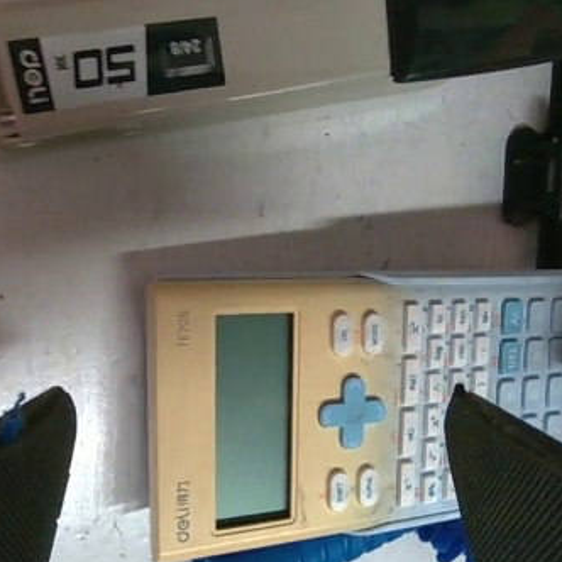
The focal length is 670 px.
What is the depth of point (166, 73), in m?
0.130
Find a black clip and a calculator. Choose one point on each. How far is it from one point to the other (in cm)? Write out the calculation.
Black clip: at (545, 163), depth: about 24.3 cm
Calculator: at (302, 391), depth: about 18.8 cm
Difference across the image: about 12.1 cm
Depth difference = 24.3 - 18.8 = 5.5 cm
Distance = sqrt(difference across the image^2 + depth difference^2) = sqrt(12.1^2 + 5.5^2) = 13.3 cm
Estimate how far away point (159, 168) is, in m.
0.176
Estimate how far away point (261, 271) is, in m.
0.201
